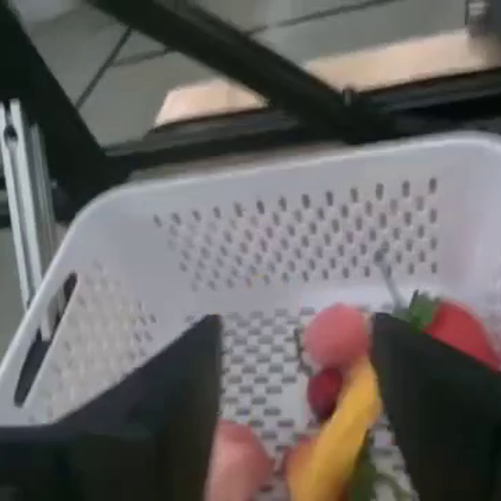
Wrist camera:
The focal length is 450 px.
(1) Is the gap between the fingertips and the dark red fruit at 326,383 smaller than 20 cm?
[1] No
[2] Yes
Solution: [2]
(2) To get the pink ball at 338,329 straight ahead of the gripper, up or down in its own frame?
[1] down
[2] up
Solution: [1]
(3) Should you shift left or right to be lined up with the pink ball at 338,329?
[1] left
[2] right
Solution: [2]
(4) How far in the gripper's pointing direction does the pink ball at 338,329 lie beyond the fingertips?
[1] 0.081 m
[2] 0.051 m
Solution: [1]
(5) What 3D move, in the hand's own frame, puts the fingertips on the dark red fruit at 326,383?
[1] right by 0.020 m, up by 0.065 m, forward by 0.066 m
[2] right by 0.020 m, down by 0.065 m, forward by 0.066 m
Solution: [2]
